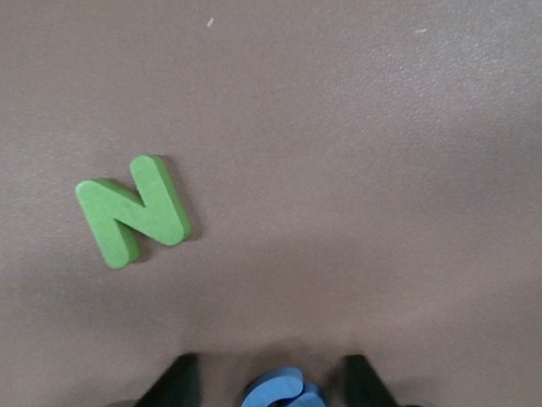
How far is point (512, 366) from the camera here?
141 mm

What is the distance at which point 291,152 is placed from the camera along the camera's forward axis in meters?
0.145

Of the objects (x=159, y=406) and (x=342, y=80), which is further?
(x=342, y=80)

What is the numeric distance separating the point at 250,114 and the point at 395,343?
9.5cm

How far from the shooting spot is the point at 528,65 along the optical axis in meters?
0.135

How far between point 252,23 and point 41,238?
0.351ft

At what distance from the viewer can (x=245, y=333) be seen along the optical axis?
0.494ft

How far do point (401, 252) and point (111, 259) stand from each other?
100 millimetres

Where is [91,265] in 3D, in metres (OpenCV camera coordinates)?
(-0.065, 0.023, 0.155)

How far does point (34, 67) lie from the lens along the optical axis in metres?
0.152

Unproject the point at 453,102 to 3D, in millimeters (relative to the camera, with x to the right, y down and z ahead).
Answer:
(62, -34, 138)

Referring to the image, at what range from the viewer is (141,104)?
0.149m

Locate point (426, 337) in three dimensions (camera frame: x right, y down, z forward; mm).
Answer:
(55, 48, 144)

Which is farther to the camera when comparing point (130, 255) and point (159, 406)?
point (130, 255)

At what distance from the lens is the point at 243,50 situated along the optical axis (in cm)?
14.4

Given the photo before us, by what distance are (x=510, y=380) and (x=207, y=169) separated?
131 mm

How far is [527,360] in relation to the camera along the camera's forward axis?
5.52 inches

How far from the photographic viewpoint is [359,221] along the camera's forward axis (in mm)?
144

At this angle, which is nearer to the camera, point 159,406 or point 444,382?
point 159,406

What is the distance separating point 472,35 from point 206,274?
12.2 centimetres

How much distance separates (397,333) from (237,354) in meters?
0.058
